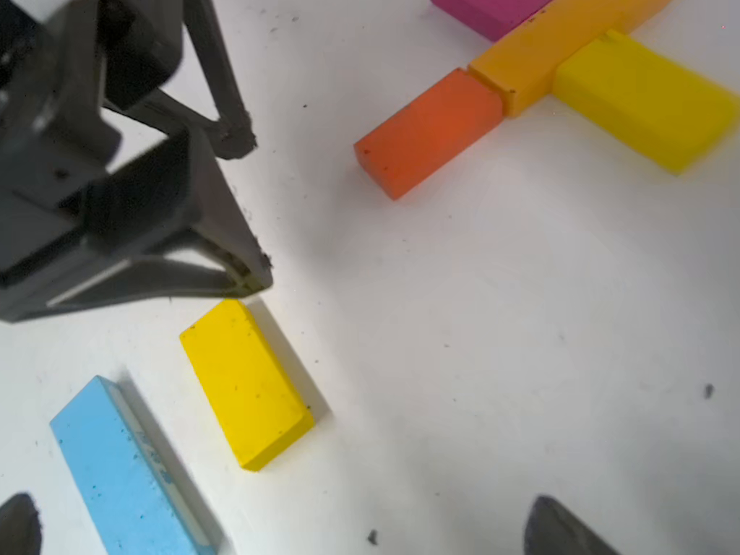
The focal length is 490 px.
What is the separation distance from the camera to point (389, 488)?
17.8cm

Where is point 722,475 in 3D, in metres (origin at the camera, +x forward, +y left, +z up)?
(0.170, -0.099, -0.053)

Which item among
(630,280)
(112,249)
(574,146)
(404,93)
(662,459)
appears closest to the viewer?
(112,249)

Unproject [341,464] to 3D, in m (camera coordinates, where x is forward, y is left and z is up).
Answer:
(0.184, 0.012, -0.063)

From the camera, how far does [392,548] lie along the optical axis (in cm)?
17.1

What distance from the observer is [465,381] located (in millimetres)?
190

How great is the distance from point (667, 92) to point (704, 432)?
11.7 cm

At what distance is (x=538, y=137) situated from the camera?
0.228m

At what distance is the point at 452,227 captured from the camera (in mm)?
216

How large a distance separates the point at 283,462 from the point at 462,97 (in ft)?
0.536

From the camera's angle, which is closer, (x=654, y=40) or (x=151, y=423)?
(x=151, y=423)

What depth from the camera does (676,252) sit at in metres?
0.199

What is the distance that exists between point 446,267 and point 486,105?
7.0cm

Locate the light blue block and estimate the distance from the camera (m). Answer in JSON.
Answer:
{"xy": [130, 498], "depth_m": 0.174}

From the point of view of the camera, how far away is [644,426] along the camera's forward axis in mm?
178

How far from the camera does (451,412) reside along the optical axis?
186 mm

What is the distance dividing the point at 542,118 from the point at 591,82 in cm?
2.2

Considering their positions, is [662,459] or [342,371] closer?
[662,459]
